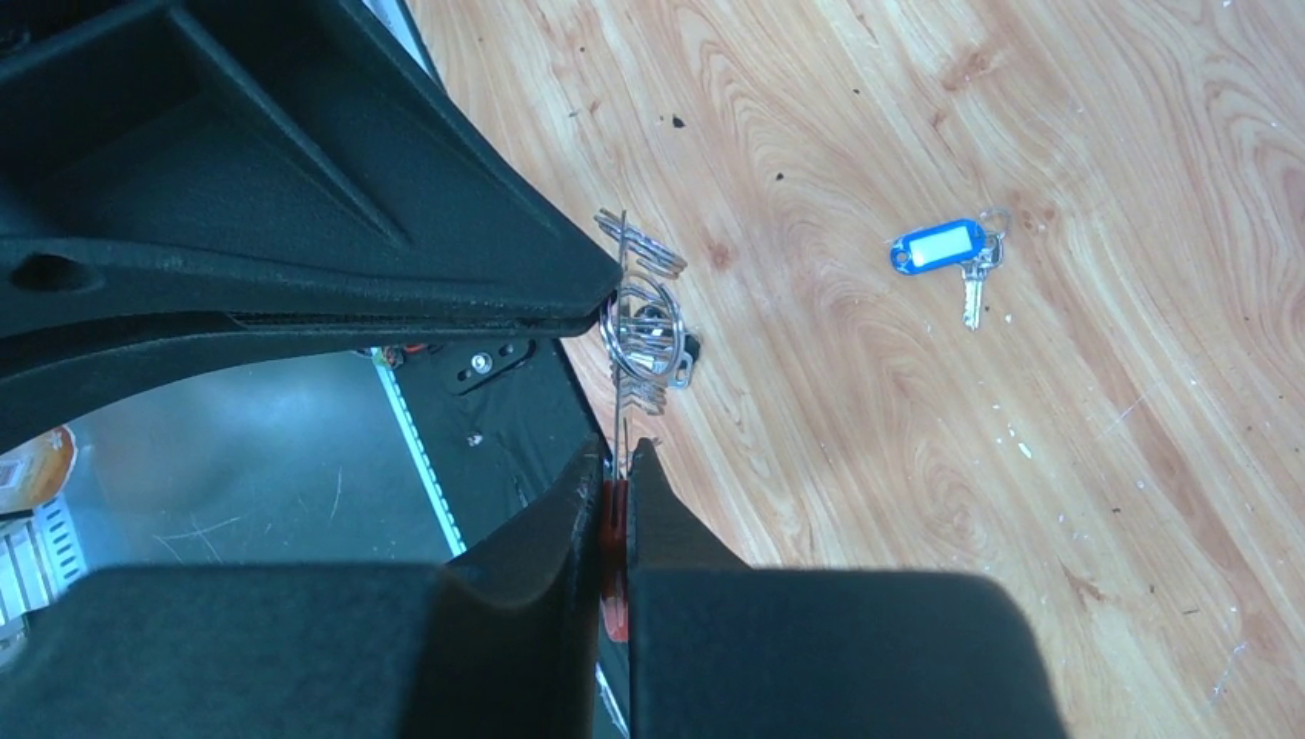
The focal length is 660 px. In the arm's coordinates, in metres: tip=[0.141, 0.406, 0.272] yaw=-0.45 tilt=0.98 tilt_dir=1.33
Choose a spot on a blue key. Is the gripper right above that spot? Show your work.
Blue key: pixel (936, 247)
Going straight down, the gripper lands at: (763, 434)
Offset right in the picture ≈ 0.096 m
Offset up in the picture ≈ 0.102 m
Picture right, in the arm's axes = (cos(yaw), sin(yaw)) = (cos(-0.45), sin(-0.45)) = (0.900, -0.435)
Picture up, in the arm's axes = (-sin(yaw), cos(yaw)) = (0.435, 0.900)
Move = offset right × picture right + offset up × picture up = 0.096 × (0.900, -0.435) + 0.102 × (0.435, 0.900) = (0.131, 0.050) m
Goal = tip + move = (0.141, 0.406) + (0.131, 0.050) = (0.272, 0.456) m
Length of the move = √(0.131² + 0.050²) = 0.140 m
Lined up (within 0.02 m)? 0.140 ≥ 0.02, so no
